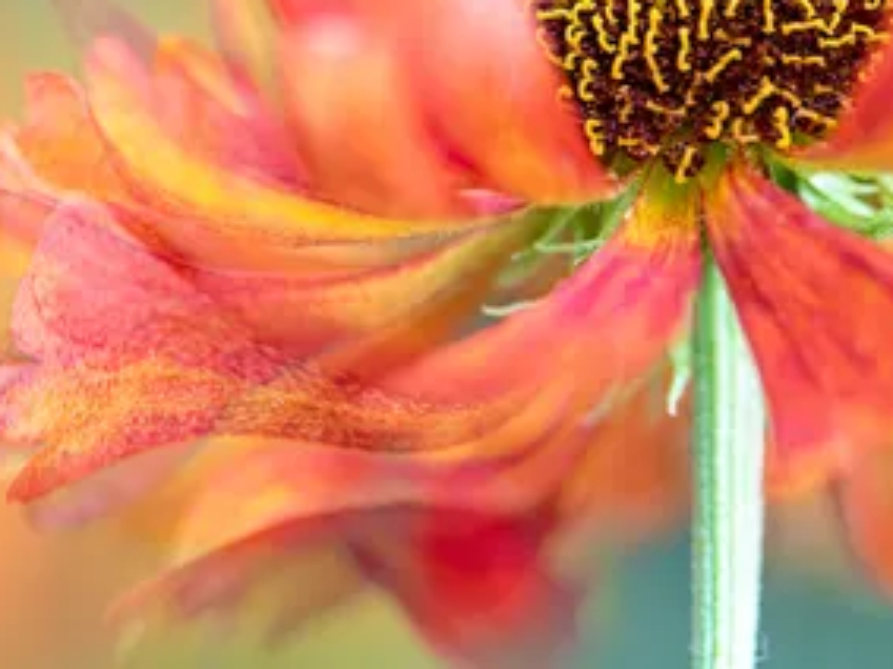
> Tell me how far into the scene the flower disc florets @ 711,4 sits, measured from the camera.
0.141 metres
